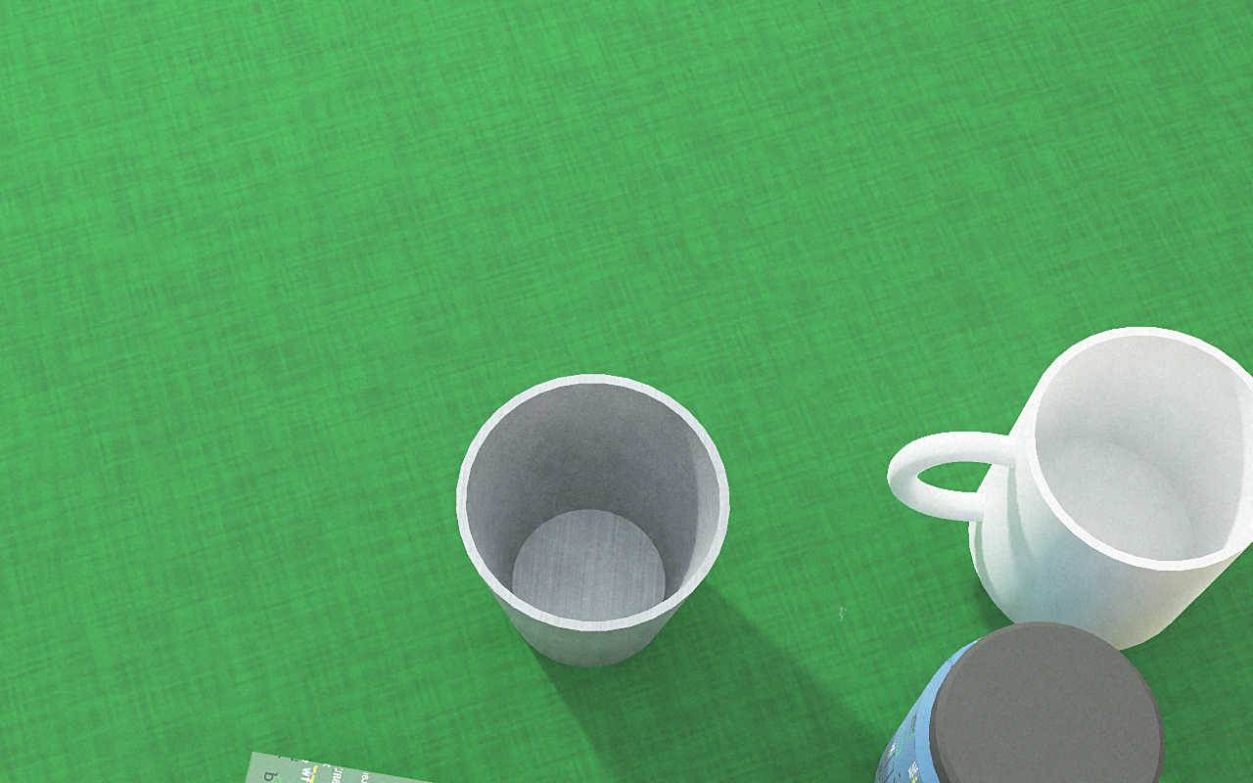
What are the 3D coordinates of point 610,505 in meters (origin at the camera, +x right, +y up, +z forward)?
(-0.006, -0.040, 0.693)

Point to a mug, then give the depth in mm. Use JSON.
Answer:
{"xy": [1118, 473], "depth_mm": 710}

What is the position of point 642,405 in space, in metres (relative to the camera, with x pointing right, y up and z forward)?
(0.005, -0.005, 0.632)

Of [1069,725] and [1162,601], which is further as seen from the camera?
[1162,601]

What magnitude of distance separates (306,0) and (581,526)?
9.82 inches

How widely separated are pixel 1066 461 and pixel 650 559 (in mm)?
156

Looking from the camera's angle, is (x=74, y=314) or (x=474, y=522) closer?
(x=474, y=522)

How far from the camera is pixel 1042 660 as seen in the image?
1.880ft

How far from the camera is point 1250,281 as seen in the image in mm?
748

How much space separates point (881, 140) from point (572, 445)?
198mm

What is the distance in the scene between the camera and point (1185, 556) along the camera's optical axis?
698 mm

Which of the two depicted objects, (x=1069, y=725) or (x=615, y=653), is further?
(x=615, y=653)

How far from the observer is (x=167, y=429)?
0.708 m

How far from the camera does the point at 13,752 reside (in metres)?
0.660

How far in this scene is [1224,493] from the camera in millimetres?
668

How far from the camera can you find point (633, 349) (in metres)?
0.727

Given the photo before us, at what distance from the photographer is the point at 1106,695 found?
569 mm

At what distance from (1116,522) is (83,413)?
37.5cm
